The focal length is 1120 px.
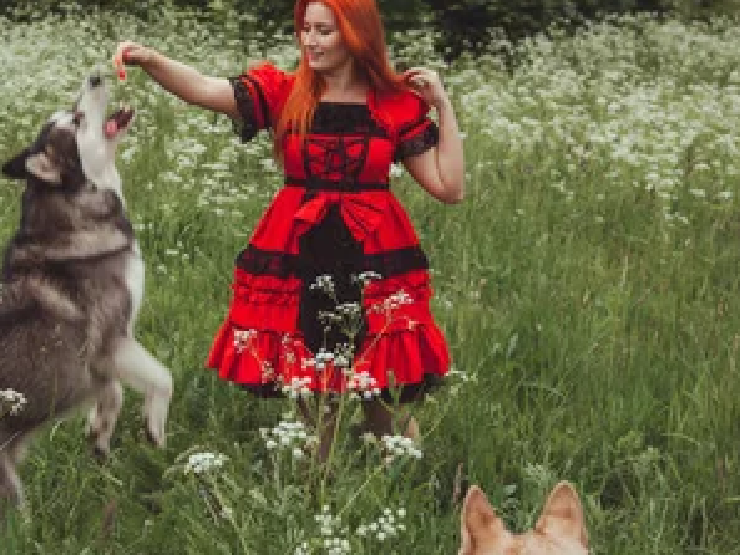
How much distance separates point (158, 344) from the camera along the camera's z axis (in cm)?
477

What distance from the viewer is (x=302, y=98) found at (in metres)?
3.91

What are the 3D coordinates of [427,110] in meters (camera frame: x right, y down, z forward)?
(0.20, -0.59, 4.01)

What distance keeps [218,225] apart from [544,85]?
5623 mm

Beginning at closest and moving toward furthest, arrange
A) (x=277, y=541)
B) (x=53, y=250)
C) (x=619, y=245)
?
(x=277, y=541), (x=53, y=250), (x=619, y=245)

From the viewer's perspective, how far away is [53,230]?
12.2 ft

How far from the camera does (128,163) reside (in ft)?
23.4

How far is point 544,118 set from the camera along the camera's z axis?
30.5 ft

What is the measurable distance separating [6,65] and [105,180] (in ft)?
20.3

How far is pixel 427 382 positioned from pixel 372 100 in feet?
3.34

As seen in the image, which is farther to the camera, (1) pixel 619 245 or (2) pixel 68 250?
(1) pixel 619 245

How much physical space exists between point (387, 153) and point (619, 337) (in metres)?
1.62

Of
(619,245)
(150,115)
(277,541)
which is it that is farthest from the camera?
(150,115)

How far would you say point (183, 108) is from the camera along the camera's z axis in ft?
28.5

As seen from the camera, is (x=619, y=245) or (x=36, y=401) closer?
(x=36, y=401)

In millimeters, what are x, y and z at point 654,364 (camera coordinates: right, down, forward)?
(1170, 361, 4756)

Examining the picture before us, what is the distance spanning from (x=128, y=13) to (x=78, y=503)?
46.0 feet

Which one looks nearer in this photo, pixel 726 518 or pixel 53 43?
pixel 726 518

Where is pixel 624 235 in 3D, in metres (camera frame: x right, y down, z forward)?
(1.43, -0.24, 6.47)

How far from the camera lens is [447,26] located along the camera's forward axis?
14008mm

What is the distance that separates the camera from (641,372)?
4648 millimetres

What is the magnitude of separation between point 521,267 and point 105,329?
275cm

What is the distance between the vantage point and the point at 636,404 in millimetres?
4344
